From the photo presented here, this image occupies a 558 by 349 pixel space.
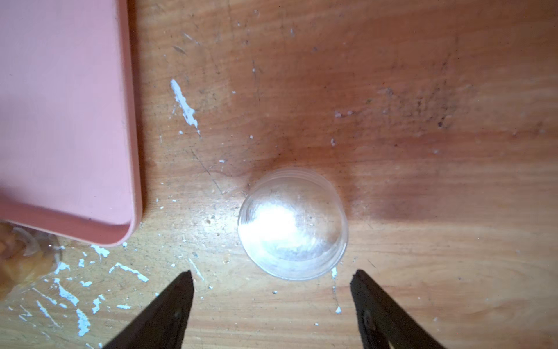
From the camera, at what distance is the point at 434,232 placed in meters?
0.116

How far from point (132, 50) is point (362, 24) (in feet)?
0.425

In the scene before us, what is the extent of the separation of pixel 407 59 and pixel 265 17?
73 millimetres

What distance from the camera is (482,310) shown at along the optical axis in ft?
0.408

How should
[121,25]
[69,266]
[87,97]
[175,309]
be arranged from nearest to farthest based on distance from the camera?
[175,309] → [121,25] → [87,97] → [69,266]

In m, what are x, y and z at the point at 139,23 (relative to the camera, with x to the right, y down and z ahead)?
(-0.077, -0.078, 0.112)

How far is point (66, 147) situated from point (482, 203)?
26.8 centimetres

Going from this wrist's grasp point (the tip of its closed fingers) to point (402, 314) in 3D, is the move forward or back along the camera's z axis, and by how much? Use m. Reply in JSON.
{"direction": "back", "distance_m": 0.027}

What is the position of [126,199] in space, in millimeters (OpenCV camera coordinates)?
(-108, 21, 144)

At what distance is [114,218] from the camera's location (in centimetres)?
15.2

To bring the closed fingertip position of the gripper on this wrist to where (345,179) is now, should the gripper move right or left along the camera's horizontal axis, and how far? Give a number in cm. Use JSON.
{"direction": "right", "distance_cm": 4.3}

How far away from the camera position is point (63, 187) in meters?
0.152

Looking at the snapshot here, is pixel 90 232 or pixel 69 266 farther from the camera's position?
pixel 69 266

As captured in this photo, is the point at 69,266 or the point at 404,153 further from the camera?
the point at 69,266

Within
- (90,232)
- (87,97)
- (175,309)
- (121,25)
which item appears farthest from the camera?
(90,232)

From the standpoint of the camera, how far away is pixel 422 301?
12.9 centimetres

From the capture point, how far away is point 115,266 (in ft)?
0.559

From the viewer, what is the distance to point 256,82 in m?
0.110

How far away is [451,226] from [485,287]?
0.046 m

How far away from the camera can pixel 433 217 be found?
0.373 feet

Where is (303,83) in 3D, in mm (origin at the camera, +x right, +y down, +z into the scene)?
(17, -44, 106)

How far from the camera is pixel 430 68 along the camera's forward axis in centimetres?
9.5

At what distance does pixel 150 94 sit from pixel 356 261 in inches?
6.54

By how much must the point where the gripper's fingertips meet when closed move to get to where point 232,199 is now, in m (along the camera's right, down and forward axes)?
(-0.028, -0.032, 0.037)

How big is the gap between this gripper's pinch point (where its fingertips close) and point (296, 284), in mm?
58

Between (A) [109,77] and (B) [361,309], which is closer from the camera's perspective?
(B) [361,309]

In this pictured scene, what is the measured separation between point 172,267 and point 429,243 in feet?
0.603
